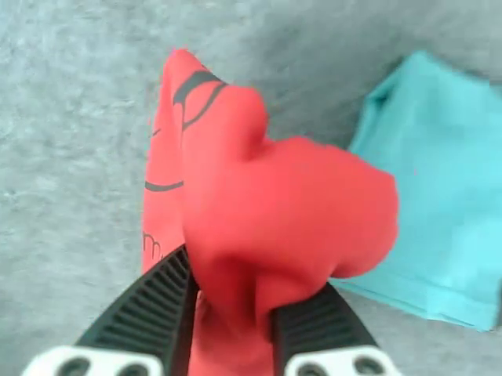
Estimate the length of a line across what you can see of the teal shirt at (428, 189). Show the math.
True span ~ 16.6 cm
Edge pixels: (412, 313), (445, 65)
Span in pixels = sqrt((445 - 412)**2 + (313 - 65)**2) = 250 px
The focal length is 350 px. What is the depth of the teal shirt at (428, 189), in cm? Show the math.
Depth = focal length * true span / span in pixels = 350 * 16.6 / 250 = 23.2 cm
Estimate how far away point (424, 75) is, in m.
0.220
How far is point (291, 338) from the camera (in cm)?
8.5
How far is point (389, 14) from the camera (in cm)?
26.7
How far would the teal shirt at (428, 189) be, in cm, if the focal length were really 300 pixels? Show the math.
Depth = focal length * true span / span in pixels = 300 * 16.6 / 250 = 19.9 cm
